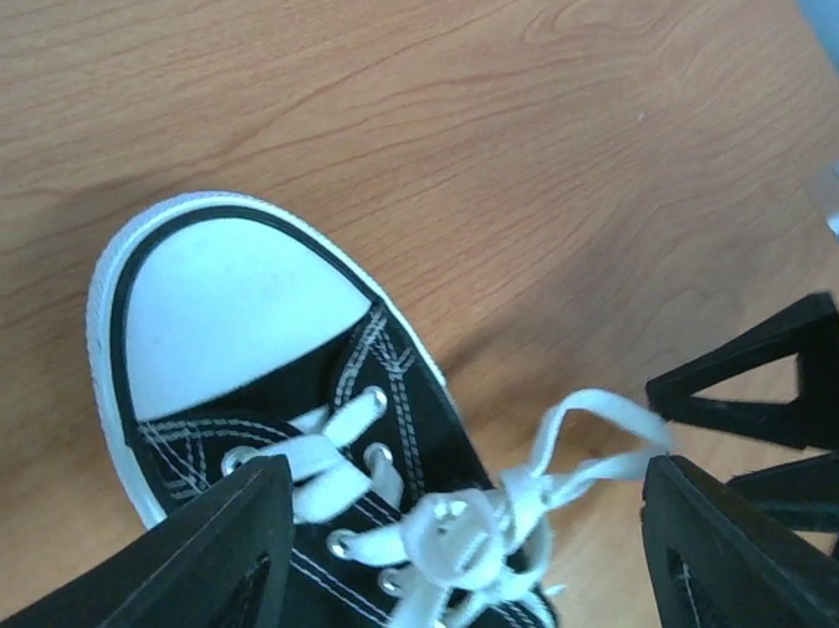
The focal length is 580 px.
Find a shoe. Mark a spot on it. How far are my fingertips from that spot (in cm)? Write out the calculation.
Where the fingertips would meet: pixel (469, 491), depth ≈ 9.5 cm
Shoe: pixel (243, 343), depth ≈ 14.6 cm
Ahead = object depth − fingertip depth = 14.6 − 9.5 = 5.1 cm
Right of the fingertips ≈ -5.7 cm
Down from the fingertips ≈ -1.9 cm
Total distance = √(ahead² + right² + down²) = √(5.1² + (-5.7)² + (-1.9)²) = 7.9 cm
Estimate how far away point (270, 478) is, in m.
0.085
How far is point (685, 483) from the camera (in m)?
0.084
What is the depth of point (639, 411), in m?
0.223
